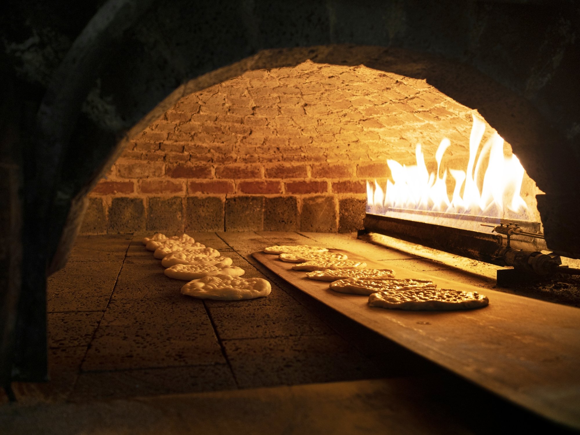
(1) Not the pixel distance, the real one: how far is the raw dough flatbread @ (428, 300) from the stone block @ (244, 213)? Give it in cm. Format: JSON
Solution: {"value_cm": 156.5}
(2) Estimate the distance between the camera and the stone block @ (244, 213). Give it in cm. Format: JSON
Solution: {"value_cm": 267.4}
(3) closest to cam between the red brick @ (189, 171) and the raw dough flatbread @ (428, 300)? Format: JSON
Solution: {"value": "raw dough flatbread"}
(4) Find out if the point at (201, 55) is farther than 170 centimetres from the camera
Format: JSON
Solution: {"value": false}
